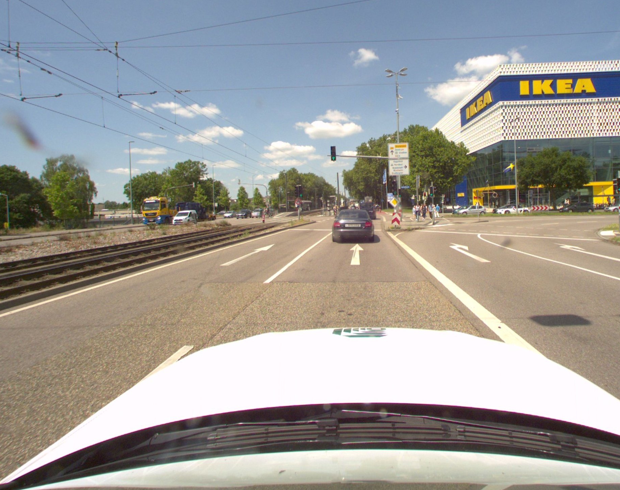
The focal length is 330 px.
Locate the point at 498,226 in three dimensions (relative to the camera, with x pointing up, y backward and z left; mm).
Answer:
(1248, -22803, -14091)

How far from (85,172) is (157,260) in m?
81.9

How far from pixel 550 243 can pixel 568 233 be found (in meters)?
6.94

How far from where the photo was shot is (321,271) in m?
7.90

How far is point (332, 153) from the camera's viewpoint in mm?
24640

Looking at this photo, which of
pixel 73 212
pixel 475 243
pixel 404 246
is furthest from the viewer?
pixel 73 212

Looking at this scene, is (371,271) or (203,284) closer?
(203,284)

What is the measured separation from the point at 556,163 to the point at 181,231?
5574 centimetres

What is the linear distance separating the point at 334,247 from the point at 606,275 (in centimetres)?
823

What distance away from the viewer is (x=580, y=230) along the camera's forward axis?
19.3 meters

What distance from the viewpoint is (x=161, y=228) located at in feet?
80.1

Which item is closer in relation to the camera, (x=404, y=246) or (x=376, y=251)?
(x=376, y=251)

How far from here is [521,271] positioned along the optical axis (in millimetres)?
6823

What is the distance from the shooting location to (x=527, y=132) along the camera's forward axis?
64521mm

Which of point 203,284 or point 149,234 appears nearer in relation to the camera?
point 203,284

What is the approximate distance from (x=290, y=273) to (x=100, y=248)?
501 inches

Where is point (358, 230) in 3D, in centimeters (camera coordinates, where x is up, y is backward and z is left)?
(57, -1313, -201)

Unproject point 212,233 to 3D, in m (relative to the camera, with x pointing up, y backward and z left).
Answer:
(0.90, -24.06, 6.58)

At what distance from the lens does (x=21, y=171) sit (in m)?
66.3

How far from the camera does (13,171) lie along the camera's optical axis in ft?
212

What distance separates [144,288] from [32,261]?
9.36 meters

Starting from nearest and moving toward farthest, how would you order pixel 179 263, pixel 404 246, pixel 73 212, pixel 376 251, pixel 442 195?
pixel 179 263
pixel 376 251
pixel 404 246
pixel 73 212
pixel 442 195

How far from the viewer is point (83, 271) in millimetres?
9569
